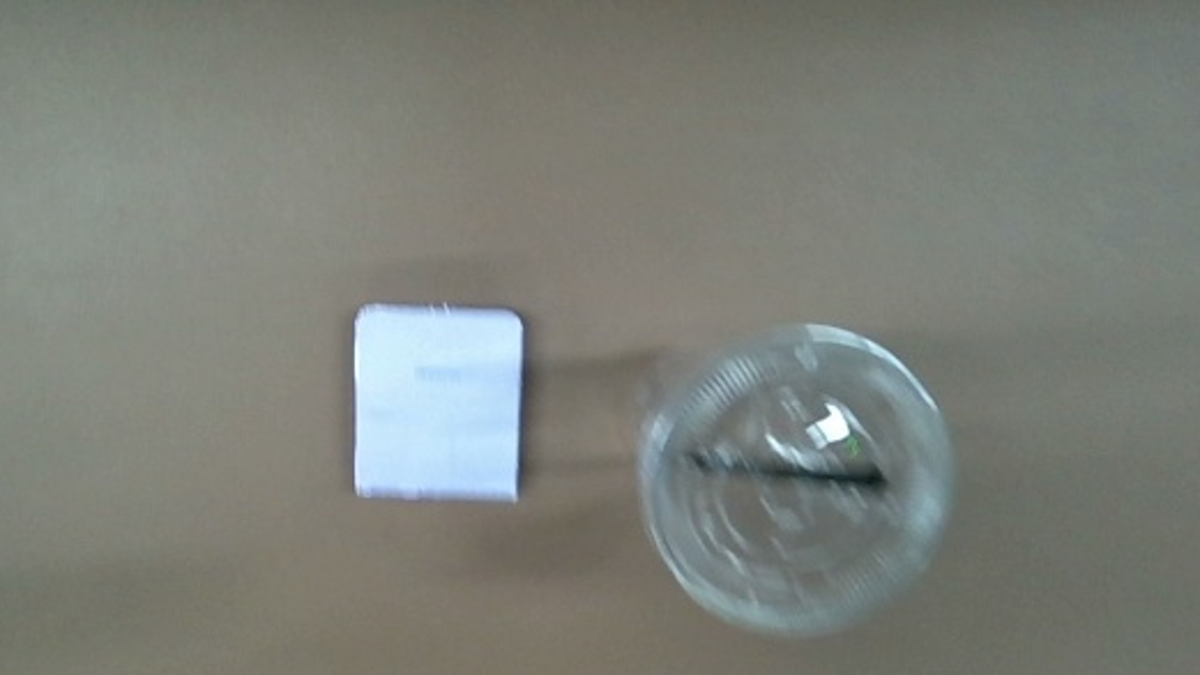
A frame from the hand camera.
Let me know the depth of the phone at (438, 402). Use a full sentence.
The distance between the lens and the phone at (438, 402) is 413 mm.
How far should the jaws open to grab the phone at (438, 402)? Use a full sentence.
The real-world width of the phone at (438, 402) is close to 79 mm.
